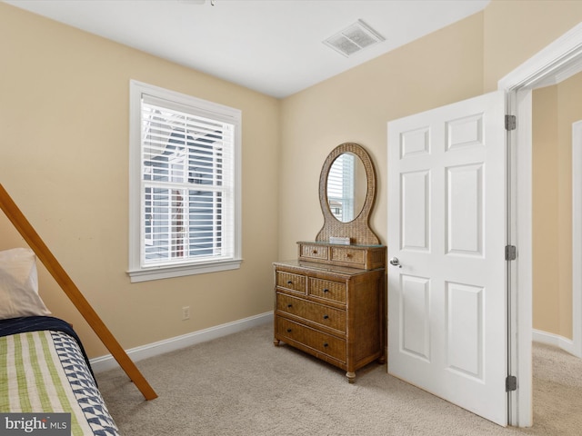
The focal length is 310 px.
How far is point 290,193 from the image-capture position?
3.83 meters

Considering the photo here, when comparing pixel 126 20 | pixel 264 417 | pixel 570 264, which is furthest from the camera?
pixel 570 264

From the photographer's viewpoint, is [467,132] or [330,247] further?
[330,247]

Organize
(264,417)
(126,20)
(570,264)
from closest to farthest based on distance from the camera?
1. (264,417)
2. (126,20)
3. (570,264)

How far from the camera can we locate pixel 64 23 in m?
2.44

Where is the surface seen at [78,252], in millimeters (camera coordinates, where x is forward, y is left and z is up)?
(2539, 1723, -277)

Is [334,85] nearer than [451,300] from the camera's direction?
No

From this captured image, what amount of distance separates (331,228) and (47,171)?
2.50m

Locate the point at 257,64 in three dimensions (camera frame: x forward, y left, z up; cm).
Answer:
(307, 33, 151)

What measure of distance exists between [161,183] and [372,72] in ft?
7.49

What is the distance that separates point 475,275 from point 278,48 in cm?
242

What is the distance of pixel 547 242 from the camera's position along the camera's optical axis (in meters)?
3.12

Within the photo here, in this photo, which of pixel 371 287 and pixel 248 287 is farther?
pixel 248 287

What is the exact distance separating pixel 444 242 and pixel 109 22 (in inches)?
118

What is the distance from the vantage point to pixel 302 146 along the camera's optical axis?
145 inches

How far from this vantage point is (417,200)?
7.77 ft

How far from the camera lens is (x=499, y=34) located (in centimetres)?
207

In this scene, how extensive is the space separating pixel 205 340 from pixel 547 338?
3444 millimetres

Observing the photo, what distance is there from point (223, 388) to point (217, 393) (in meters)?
0.07

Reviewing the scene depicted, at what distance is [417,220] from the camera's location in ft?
7.75

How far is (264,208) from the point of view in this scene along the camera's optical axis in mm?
3834

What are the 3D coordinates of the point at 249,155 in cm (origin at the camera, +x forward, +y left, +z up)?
(368, 49, 73)

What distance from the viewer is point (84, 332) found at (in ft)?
8.35
